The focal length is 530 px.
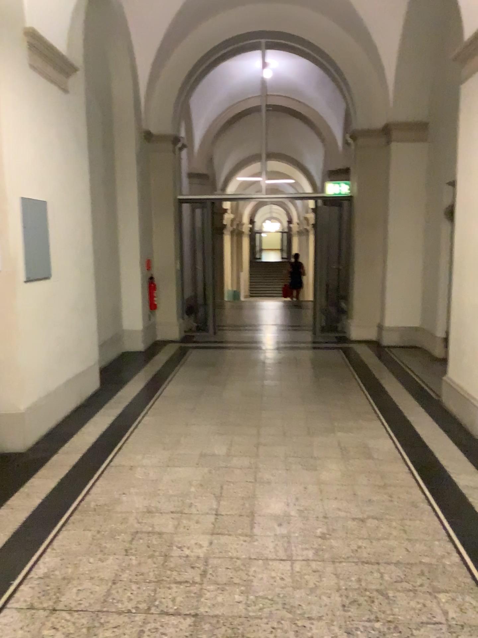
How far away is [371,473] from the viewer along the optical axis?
3.40m

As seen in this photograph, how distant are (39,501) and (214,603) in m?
1.37

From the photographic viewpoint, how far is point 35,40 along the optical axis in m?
3.97

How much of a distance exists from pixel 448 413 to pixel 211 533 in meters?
2.59

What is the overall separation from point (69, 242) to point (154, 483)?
2421 mm

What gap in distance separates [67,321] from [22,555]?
2435mm

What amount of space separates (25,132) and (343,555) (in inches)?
135

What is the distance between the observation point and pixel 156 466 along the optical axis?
140 inches

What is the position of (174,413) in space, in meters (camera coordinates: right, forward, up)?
(-0.55, 4.59, -0.88)

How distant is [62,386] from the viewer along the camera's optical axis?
178 inches

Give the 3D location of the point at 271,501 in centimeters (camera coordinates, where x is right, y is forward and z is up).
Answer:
(19, 308, -110)

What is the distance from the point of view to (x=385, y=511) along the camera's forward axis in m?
2.94

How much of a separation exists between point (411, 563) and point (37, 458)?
2.52 meters

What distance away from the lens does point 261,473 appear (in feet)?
11.3

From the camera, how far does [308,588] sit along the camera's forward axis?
231 cm

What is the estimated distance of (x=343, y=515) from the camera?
290cm

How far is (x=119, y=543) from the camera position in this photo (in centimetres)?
265

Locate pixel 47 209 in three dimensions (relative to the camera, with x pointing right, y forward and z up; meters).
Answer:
(-1.52, 4.20, 0.81)
